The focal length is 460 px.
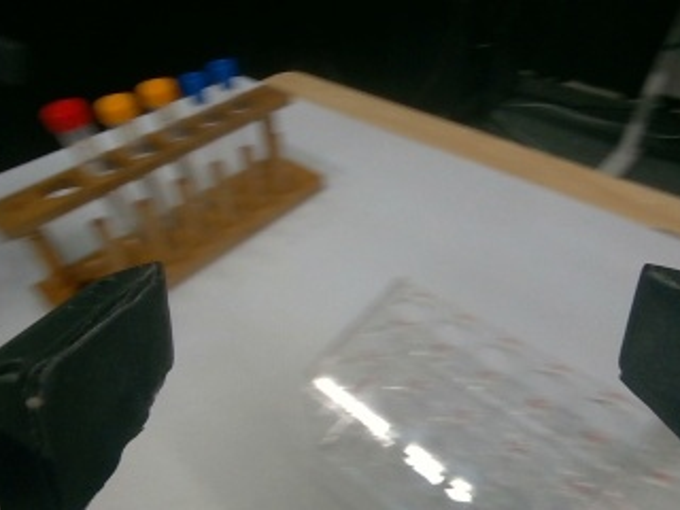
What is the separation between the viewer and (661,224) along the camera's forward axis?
42.0 cm

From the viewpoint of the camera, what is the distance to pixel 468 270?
1.165ft

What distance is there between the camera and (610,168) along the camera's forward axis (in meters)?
1.501

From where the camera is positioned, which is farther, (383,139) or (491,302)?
(383,139)

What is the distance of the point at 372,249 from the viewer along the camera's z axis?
0.376 meters

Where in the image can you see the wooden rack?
[175, 224]

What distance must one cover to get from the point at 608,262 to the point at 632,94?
197.7 centimetres

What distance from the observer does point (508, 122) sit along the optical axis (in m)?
1.820

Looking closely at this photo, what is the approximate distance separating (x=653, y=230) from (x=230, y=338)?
1.164 feet

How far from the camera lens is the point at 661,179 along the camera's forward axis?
1501 mm

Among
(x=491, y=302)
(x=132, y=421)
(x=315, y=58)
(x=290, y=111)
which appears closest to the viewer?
(x=132, y=421)

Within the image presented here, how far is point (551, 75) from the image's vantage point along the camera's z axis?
2.053 meters

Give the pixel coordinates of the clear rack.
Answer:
(491, 423)

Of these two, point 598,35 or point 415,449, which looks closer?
point 415,449

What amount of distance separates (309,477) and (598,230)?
0.307 meters

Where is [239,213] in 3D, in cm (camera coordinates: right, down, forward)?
(-8.4, -3.5, 38.9)

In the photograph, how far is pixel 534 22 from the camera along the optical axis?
196.6cm

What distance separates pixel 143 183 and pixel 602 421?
12.32 inches

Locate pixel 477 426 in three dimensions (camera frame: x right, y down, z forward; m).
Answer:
(0.057, 0.071, 0.191)
